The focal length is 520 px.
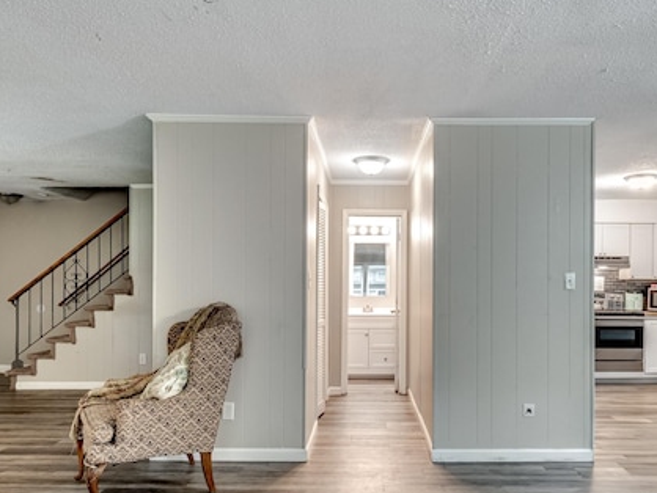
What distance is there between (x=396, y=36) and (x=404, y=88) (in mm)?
645

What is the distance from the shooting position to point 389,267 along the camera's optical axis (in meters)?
7.67

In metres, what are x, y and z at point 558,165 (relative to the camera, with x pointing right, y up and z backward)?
(1.63, 0.57, -3.59)

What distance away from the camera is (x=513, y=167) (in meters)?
3.62

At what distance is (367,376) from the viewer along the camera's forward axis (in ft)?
22.9

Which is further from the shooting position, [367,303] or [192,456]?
[367,303]

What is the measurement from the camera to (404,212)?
5.85m

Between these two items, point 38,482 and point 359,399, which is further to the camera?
point 359,399

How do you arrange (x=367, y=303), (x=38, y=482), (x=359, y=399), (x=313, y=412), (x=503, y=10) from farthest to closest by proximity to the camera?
(x=367, y=303), (x=359, y=399), (x=313, y=412), (x=38, y=482), (x=503, y=10)

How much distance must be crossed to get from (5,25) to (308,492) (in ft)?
9.41

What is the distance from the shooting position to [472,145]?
366 cm

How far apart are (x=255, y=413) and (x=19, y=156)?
3.45 m

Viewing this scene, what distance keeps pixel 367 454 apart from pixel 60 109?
3.23m

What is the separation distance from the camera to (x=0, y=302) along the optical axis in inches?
306

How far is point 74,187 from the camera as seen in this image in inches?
276

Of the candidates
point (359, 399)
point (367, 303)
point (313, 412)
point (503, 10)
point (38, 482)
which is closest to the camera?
point (503, 10)

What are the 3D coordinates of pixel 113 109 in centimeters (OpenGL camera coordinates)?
(-143, 91, -374)

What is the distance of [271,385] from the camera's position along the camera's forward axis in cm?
365

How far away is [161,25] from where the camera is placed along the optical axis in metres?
2.54

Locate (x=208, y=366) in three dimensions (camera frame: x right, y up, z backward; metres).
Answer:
(-0.71, -0.72, -3.10)

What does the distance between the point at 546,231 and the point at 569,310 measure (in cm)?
58

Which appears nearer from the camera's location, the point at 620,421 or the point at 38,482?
the point at 38,482

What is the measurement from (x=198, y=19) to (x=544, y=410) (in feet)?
10.4
